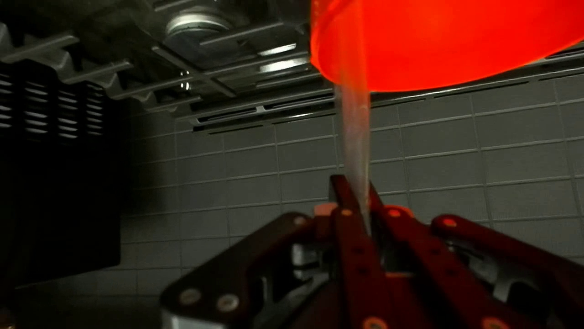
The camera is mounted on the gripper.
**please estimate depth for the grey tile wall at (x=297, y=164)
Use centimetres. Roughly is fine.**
Its depth is about 54 cm.

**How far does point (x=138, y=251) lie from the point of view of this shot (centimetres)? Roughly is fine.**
About 62 cm.

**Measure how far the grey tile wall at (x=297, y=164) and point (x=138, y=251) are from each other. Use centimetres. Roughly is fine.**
It comes to 34 cm.

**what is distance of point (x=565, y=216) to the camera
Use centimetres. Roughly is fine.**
Roughly 42 cm from the viewpoint.

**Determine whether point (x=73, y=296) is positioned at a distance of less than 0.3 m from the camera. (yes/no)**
No.

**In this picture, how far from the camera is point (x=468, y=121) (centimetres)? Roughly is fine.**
Its depth is about 46 cm.

